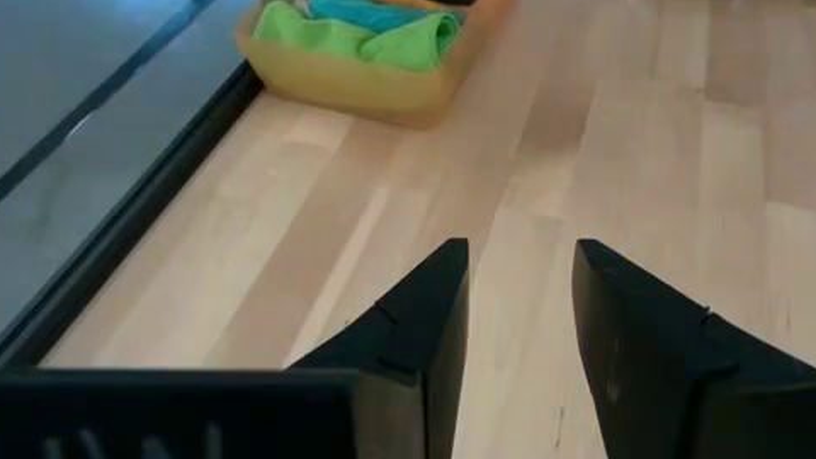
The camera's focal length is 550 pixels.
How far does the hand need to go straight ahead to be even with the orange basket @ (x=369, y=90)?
0.342 m
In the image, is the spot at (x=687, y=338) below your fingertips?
yes
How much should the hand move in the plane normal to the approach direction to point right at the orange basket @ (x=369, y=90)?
left: 0.094 m / down: 0.033 m
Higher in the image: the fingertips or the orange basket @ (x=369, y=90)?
the orange basket @ (x=369, y=90)
